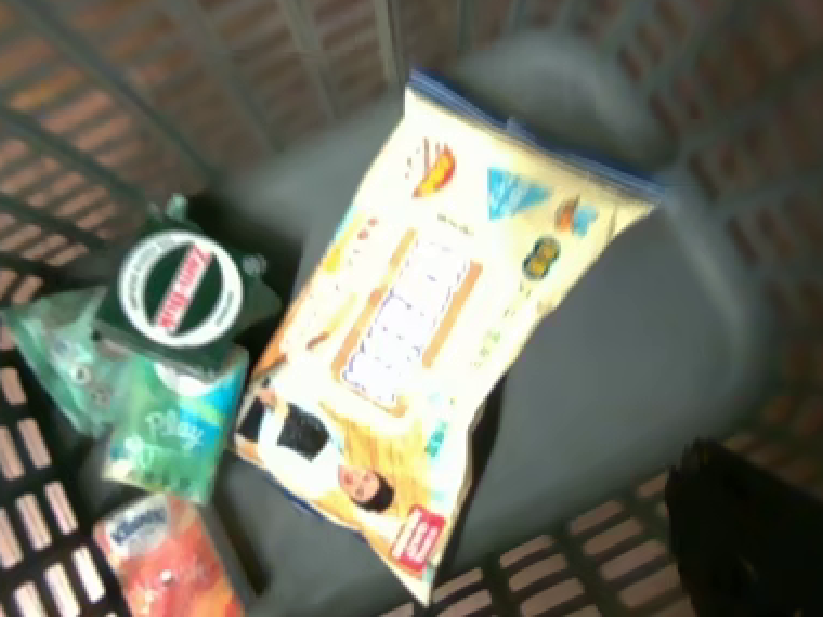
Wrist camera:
To bring the tool in line with the round label at [180, 276], nudge it left.
In this image, the depth of the snack packet at [488, 213] is roughly 35 cm.
The approach-axis offset between the TCP and the round label at [180, 276] is 22 cm.
